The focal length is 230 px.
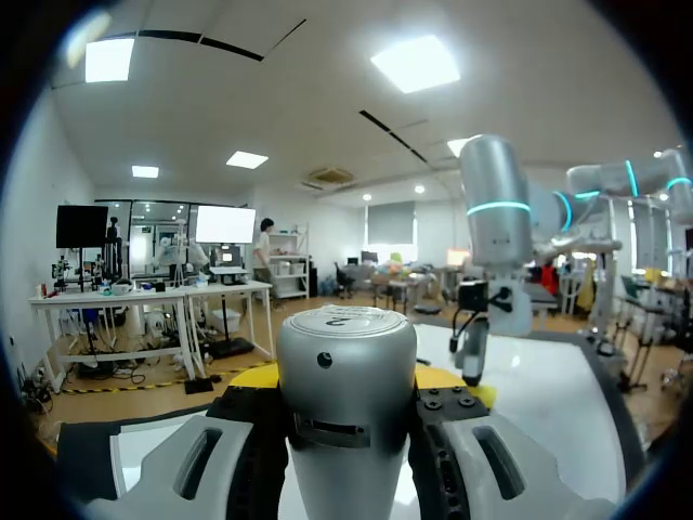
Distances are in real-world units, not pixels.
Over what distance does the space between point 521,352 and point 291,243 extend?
531.6 cm

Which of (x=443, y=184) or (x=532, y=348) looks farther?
(x=443, y=184)

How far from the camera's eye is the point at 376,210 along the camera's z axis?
19.553ft

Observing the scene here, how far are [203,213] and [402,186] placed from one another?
391.0 centimetres

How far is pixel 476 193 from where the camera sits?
265 millimetres

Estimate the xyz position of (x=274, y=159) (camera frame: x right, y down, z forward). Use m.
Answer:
(-1.325, -1.852, 3.461)

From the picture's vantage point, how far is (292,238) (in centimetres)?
537.9

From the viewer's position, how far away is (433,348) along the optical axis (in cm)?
56.5

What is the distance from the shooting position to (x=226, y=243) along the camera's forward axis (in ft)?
6.689

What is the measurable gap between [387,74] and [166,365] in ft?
10.763

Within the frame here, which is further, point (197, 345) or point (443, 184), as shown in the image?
point (443, 184)

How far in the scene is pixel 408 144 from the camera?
2.926 meters

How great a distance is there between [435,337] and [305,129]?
2.924 meters

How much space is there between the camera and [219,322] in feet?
8.176

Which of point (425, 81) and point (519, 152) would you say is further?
point (519, 152)

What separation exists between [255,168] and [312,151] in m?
1.285

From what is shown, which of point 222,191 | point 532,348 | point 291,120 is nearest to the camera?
point 532,348

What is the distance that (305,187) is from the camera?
514.6cm

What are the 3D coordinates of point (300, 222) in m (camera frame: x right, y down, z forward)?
(-1.252, -1.103, 5.422)

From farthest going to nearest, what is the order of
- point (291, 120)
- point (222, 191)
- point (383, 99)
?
point (222, 191)
point (291, 120)
point (383, 99)

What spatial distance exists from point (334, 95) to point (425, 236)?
160.34 inches

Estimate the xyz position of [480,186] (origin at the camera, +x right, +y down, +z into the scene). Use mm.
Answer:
(172, -109, 259)

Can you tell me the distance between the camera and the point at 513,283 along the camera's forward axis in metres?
0.241
